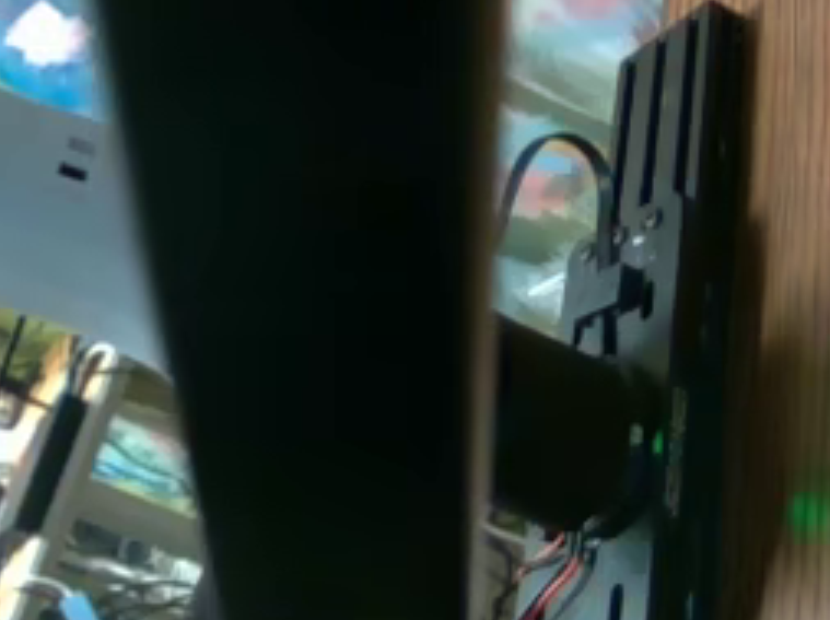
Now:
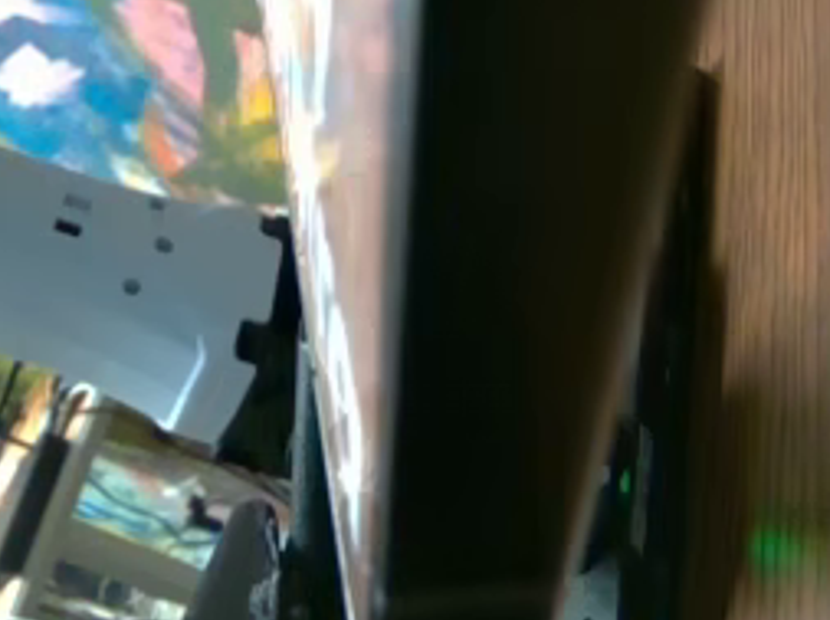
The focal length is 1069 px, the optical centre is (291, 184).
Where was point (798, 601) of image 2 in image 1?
out of view
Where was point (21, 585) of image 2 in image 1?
[40, 544]
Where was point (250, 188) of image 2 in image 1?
hidden
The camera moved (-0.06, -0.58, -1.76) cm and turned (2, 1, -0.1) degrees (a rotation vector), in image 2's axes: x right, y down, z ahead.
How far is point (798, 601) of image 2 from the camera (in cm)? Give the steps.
In image 1: out of view, so can't triangulate
Depth ≈ 31.3 cm
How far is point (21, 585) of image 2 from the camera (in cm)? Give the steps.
In image 1: (40, 544)
Lens distortion: small
Corrected for the turn = (40, 544) rotated by (-2, -1, 0.1) degrees = (16, 587)
Disparity in x = 16 − 21 = -5 px, too small to triangulate
Depth ≈ 131.3 cm
